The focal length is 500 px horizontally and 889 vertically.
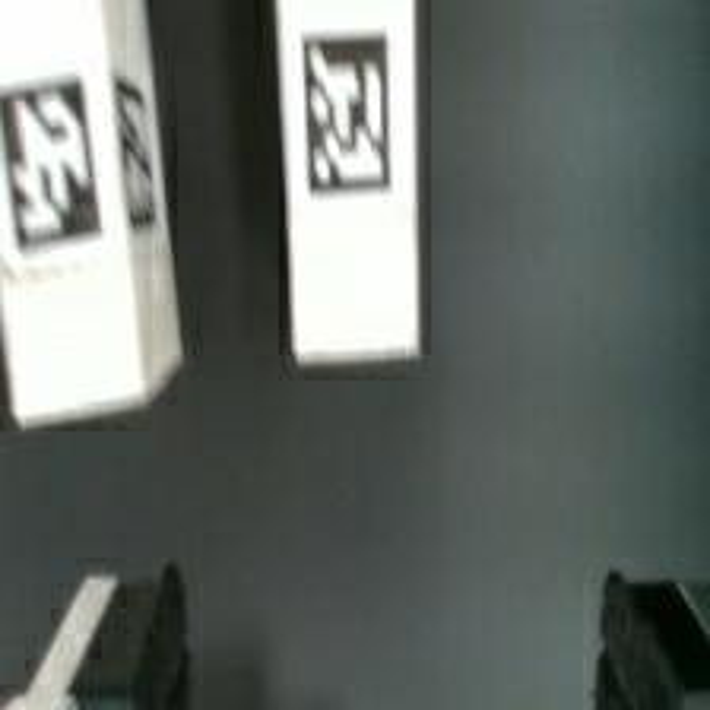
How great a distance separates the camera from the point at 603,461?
0.525 ft

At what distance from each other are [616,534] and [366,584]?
3.22 inches

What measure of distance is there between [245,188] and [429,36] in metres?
0.059

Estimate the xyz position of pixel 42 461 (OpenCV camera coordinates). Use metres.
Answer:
(-0.093, 0.018, 0.148)

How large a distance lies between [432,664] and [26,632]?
123mm

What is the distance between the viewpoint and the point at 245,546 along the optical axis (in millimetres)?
153

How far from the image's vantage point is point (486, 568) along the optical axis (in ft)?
0.523

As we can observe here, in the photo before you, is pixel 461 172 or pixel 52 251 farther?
pixel 461 172

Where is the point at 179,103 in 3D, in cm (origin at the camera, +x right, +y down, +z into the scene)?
(-5.1, -3.9, 14.2)

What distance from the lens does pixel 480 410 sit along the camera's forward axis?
0.155 meters

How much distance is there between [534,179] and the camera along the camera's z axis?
0.150 metres

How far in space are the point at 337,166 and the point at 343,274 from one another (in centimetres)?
1.5

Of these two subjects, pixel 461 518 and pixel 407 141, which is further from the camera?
pixel 461 518

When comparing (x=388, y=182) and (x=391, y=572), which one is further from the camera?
(x=391, y=572)

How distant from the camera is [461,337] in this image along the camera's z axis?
15.3 cm

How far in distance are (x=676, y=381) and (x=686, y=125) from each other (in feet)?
0.145

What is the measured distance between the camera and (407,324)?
0.402 ft

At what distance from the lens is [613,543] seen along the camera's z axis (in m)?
0.163

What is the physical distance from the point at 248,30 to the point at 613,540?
144 millimetres

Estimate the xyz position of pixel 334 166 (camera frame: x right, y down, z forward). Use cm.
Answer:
(-0.6, -2.5, 12.0)

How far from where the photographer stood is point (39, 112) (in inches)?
4.48
